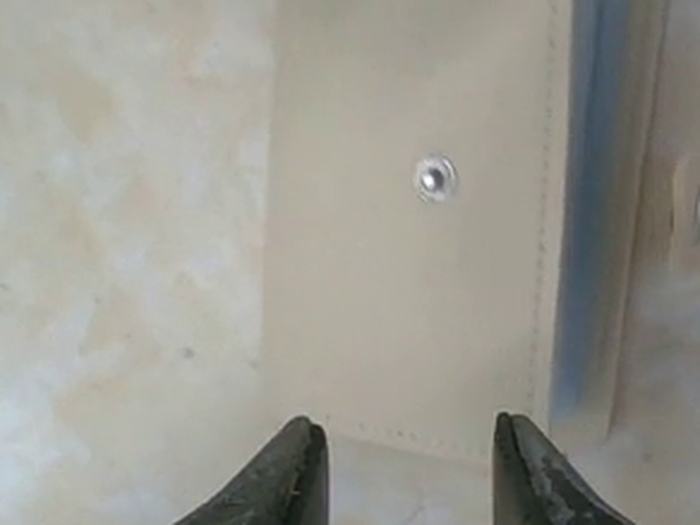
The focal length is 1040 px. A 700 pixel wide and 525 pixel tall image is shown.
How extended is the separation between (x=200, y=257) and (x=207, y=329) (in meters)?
0.017

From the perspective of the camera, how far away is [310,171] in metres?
0.210

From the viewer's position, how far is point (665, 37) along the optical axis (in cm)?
20.8

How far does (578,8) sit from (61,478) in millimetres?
178

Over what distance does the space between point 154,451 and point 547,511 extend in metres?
0.172

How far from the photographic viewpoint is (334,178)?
0.206 metres

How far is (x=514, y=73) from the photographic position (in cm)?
18.1

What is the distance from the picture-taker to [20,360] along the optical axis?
0.272 m

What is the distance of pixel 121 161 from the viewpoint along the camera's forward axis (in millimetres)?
255

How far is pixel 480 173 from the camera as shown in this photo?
186mm

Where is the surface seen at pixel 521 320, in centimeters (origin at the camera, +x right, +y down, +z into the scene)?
(3.1, 1.0, 18.4)

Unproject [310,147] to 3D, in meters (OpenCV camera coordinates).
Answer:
(-0.007, -0.023, 0.210)

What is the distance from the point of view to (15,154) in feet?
0.870

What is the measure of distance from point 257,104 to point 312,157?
0.123 ft

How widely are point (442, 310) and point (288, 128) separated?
5.2 centimetres

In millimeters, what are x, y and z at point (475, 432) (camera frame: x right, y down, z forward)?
(24, 32, 191)

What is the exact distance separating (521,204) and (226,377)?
3.90 inches

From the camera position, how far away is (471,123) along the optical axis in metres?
0.186
